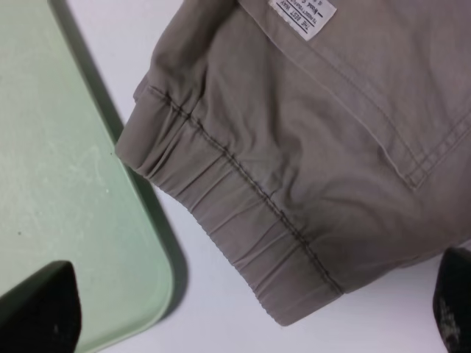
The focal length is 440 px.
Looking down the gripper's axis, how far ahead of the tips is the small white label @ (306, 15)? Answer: about 168 millimetres
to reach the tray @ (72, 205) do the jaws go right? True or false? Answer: false
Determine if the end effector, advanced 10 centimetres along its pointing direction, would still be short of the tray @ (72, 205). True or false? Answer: true
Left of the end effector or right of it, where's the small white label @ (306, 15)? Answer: right
